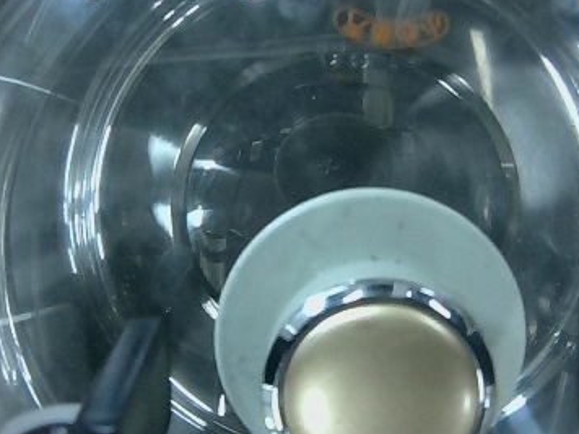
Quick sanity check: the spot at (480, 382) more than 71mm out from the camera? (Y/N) Y
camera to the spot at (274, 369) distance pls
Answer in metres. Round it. 0.15m
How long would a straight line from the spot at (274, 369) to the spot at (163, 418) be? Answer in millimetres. 25mm
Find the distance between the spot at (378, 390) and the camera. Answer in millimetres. 144mm
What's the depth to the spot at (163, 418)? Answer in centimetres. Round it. 15cm
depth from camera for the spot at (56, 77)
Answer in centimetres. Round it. 19cm
